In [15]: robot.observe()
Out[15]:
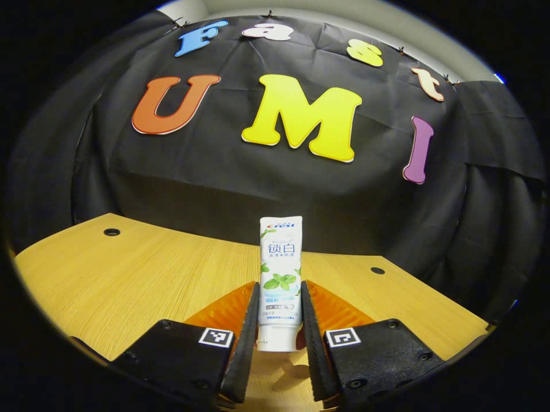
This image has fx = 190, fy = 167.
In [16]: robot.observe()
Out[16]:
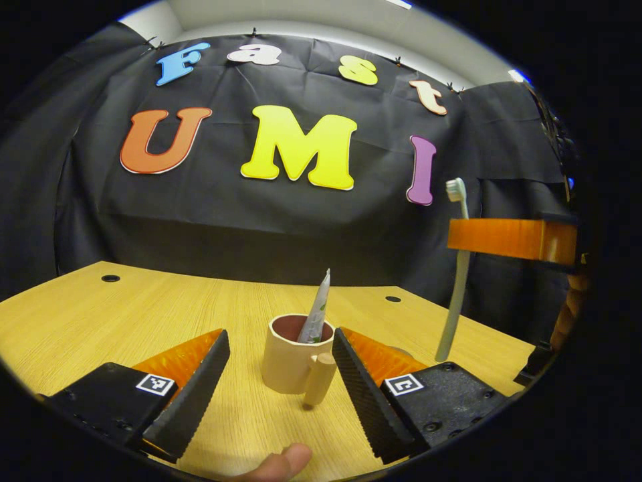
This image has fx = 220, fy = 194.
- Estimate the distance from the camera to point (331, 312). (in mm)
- 447mm
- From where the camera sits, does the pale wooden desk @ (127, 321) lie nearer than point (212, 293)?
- yes
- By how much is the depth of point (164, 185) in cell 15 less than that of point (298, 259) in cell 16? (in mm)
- 154mm
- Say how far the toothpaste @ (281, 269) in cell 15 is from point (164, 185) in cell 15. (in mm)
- 490mm
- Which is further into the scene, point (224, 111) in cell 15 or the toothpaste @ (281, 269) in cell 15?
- point (224, 111) in cell 15
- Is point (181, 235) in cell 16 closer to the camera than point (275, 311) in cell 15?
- no
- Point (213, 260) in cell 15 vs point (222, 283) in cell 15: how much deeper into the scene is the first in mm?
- 78mm
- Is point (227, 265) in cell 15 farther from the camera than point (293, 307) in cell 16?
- no
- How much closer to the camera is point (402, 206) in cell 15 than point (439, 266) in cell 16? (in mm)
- 240mm
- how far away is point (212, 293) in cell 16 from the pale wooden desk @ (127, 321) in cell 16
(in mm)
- 225mm
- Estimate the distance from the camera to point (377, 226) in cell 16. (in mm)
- 691mm
